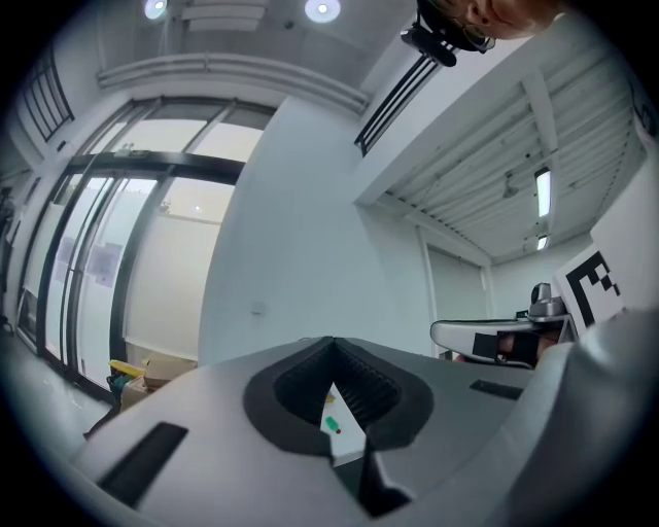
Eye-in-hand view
Input: Let me know the depth of the point at column 380, row 259. Reply in plain English.
Output: The camera is 1601 millimetres from the point at column 380, row 259.
Input: is the white wall at pixel column 300, row 258 nearer to camera compared to the point at column 228, row 284
(Y/N)
Output: N
Input: i need the depth for the point at column 343, row 299
Reply in plain English.
Output: That's 1274 millimetres.
Input: How big is the depth gap between the point at column 444, row 145 and the point at column 269, row 311? Reply in plain English.
Output: Roughly 151 millimetres farther from the camera.
Input: What depth does the camera see the point at column 236, row 319 at? Reply in plain English.
Output: Roughly 891 millimetres from the viewpoint.
Input: I'd like to know the distance between the white wall at pixel column 300, row 258 and the point at column 228, row 284. Reply in plain English.
Output: approx 560 millimetres
Input: Tell me the distance between the point at column 269, row 311 and the point at column 343, row 299. Reply in plain English.
Output: Somewhere around 594 millimetres.
Input: distance from camera to the point at column 358, row 251? Reply in plain English.
Output: The depth is 1501 millimetres.
